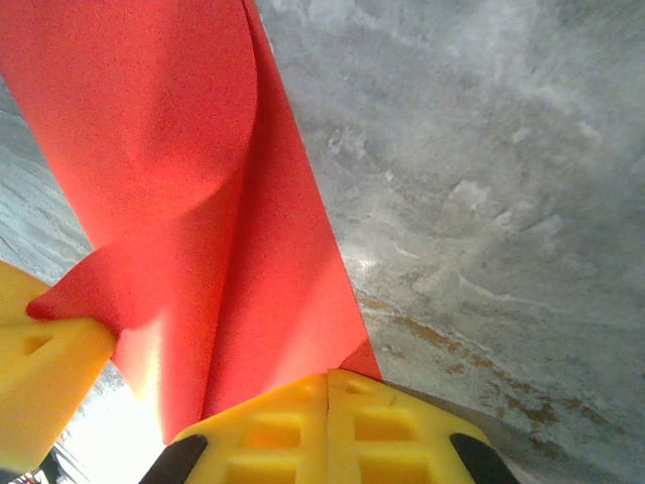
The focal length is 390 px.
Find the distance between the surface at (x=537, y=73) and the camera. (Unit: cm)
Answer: The depth is 5.0 cm.
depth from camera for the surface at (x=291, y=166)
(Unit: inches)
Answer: 3.0 in or so.
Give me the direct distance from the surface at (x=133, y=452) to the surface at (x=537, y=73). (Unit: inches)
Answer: My estimate is 9.4 in.
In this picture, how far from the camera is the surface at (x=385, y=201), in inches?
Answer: Close to 2.7 in.
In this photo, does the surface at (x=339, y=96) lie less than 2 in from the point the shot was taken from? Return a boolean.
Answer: false
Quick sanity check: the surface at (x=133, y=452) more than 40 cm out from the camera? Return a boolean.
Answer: false
